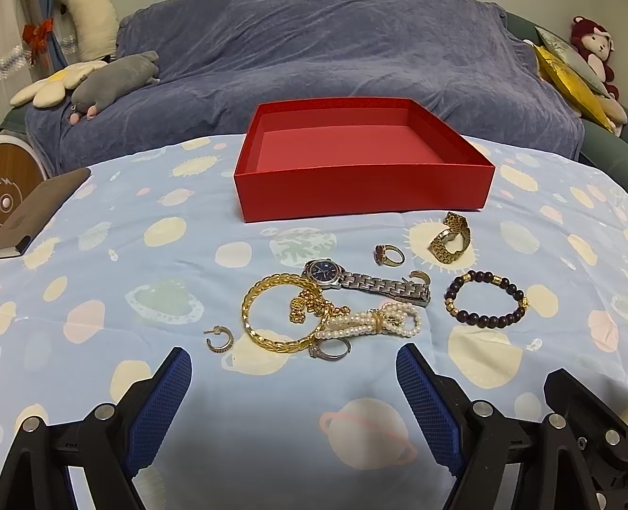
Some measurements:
### depth from camera for the blue patterned tablecloth at (x=104, y=314)
0.187 m

### Which object lies further away from the lens, the silver watch at (x=366, y=281) or the gold watch at (x=450, y=238)?
the gold watch

### I'd like the distance from the camera to the red box at (x=363, y=189).
0.245 m

### Tell me how far into the scene pixel (x=399, y=180) sits, measured from the camera.
0.240 m

